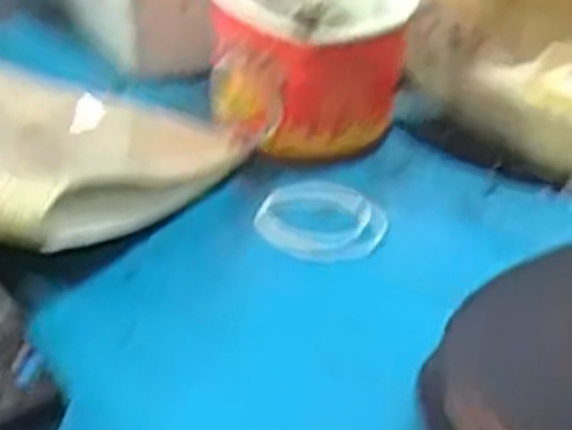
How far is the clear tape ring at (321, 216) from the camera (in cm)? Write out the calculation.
Edge pixels: (257, 209), (385, 234)
Real size: about 6.6 cm
Size in the image = sqrt((385 - 257)^2 + (234 - 209)^2) = 130 px
Focal length: about 1140 px
Distance from the camera = focal length * real size / size in the image = 1140 * 6.6 / 130 = 57.9 cm
